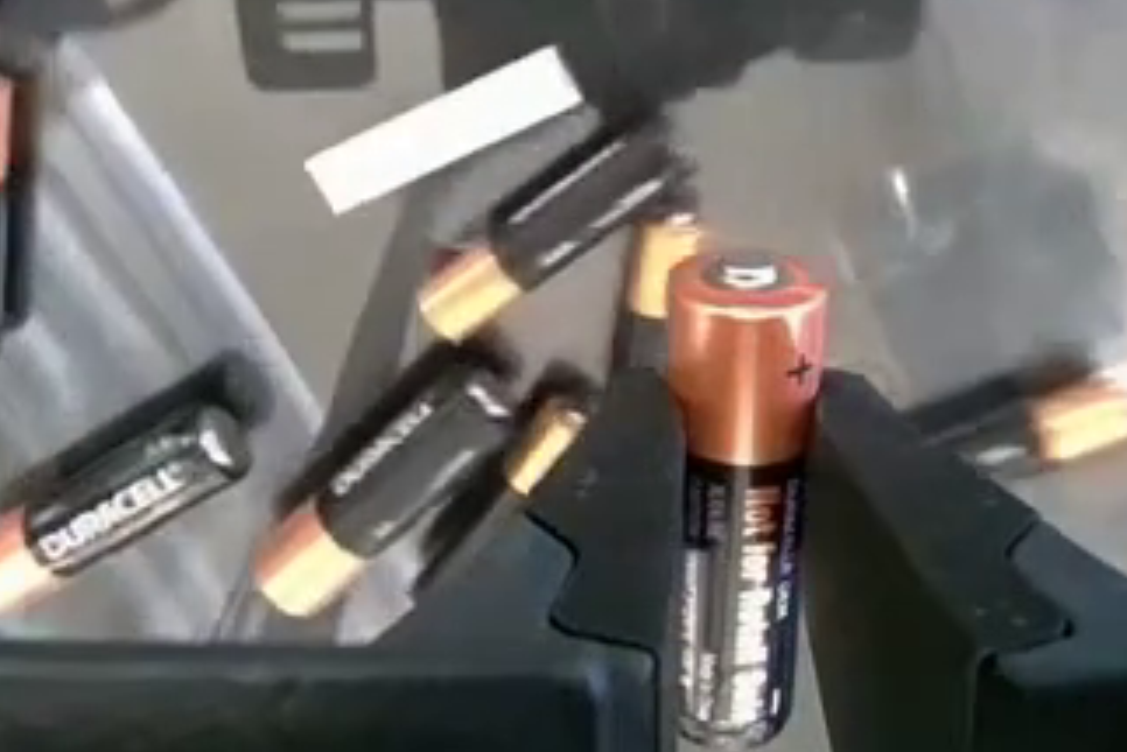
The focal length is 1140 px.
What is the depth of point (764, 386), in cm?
9.1
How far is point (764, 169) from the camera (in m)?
0.179
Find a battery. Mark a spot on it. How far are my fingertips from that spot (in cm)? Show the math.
Where the fingertips would meet: at (699, 423), depth ≈ 11.0 cm
Battery: at (743, 295), depth ≈ 9.3 cm
Forward = object depth - fingertip depth = 9.3 - 11.0 = -1.7 cm
Right of the fingertips ≈ 0.2 cm
Down from the fingertips ≈ -1.3 cm
Distance = sqrt(forward^2 + right^2 + down^2) = sqrt((-1.7)^2 + 0.2^2 + (-1.3)^2) = 2.1 cm
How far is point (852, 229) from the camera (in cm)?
18.5
